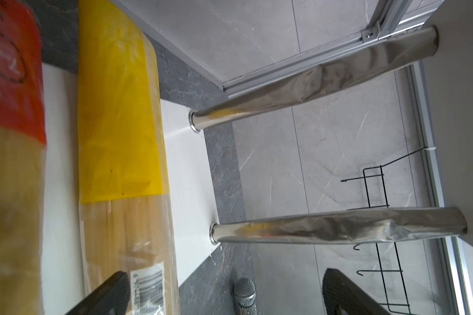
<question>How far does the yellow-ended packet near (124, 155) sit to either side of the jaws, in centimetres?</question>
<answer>6.9 cm to the left</answer>
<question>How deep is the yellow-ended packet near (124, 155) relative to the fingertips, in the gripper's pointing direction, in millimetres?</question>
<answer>approximately 67 mm</answer>
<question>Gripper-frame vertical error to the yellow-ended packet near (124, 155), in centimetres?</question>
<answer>3.5 cm up</answer>
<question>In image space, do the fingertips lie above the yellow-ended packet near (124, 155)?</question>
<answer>no</answer>
